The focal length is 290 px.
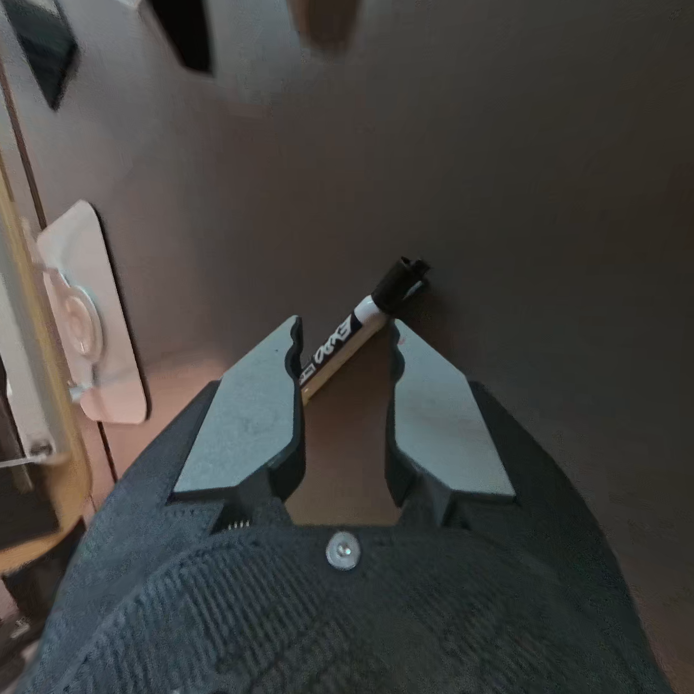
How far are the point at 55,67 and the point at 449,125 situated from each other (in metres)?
0.37

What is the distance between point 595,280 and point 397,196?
0.09m

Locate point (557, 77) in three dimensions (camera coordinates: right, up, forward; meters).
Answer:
(0.077, 0.098, 0.106)

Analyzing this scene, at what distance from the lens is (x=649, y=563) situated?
0.12 meters

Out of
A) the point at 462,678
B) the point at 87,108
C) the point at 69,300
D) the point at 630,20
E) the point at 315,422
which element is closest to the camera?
the point at 462,678

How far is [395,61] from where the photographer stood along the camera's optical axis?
131mm

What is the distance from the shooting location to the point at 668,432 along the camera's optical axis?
110 mm

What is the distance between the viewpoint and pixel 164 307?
0.26 metres

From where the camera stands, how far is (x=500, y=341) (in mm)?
132

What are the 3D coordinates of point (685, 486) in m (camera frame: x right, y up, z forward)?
(0.129, -0.053, 0.111)

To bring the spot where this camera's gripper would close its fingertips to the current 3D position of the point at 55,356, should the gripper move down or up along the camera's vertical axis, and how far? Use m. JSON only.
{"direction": "down", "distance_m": 0.021}

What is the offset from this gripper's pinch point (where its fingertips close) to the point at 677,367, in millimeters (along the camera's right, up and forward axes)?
(120, -22, -47)

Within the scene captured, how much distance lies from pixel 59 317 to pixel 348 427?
39.0 centimetres

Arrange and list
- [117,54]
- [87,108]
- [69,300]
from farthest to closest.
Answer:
[69,300] > [87,108] > [117,54]

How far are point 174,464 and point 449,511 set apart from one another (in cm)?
6.3

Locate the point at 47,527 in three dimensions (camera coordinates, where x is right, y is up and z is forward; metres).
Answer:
(-0.212, -0.128, 0.206)

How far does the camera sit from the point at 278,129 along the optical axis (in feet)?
0.55

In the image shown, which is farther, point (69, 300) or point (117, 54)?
point (69, 300)

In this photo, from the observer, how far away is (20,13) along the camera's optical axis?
27.3 cm

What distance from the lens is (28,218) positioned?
1.172ft

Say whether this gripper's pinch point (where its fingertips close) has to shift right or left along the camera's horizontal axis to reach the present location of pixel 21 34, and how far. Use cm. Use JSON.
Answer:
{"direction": "left", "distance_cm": 31.1}

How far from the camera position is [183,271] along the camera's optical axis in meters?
0.23

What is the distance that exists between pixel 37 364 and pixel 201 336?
0.331ft

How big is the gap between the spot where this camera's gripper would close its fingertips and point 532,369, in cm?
8.9

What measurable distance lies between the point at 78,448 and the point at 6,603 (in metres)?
0.58

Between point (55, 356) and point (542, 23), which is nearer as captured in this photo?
point (542, 23)

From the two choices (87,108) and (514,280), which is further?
(87,108)
